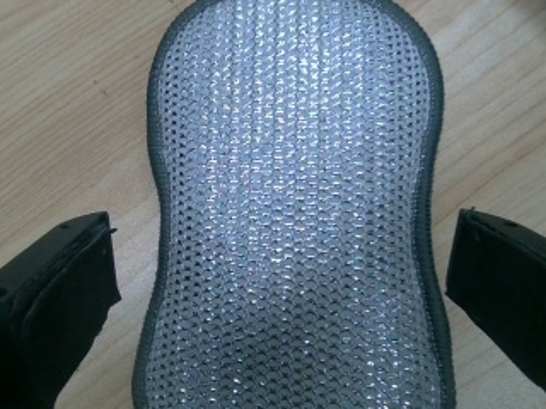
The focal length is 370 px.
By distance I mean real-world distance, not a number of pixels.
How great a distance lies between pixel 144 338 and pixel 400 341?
78 millimetres

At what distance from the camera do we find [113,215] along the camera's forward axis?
13.5cm

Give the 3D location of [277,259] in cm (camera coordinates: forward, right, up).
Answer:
(11.4, 0.1, -1.7)

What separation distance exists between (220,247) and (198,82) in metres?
0.055

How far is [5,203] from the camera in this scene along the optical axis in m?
0.137

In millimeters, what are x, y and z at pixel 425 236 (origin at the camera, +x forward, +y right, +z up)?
(119, 47, -10)

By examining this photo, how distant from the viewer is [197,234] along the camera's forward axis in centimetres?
11.6

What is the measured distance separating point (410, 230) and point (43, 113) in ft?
0.467

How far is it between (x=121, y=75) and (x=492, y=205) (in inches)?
5.61

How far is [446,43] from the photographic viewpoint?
0.137 m

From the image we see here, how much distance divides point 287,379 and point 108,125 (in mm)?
111

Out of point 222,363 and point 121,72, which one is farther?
point 121,72

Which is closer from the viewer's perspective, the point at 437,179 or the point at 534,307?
the point at 534,307

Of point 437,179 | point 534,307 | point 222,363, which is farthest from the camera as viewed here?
point 437,179

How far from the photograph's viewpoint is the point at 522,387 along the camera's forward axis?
0.411ft

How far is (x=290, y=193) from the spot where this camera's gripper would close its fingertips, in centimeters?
1.2

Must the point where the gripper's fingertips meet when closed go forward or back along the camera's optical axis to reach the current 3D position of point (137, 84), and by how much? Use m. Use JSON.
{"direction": "forward", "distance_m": 0.026}

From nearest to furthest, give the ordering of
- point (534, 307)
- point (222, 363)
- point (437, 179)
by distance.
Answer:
point (534, 307)
point (222, 363)
point (437, 179)

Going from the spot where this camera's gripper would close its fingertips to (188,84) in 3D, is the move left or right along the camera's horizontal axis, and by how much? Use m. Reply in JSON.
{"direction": "left", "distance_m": 0.028}

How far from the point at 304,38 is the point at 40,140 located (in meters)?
0.108

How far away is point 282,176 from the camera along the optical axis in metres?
0.117

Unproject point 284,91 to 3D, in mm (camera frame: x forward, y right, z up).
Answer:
(121, 3, 37)

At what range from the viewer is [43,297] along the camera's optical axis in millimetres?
59

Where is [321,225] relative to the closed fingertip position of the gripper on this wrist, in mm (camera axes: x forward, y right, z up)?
(2, 15, 1)

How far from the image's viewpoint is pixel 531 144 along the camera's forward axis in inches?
5.22

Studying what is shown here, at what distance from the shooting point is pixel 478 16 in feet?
0.453

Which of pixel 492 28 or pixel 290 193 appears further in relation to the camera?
pixel 492 28
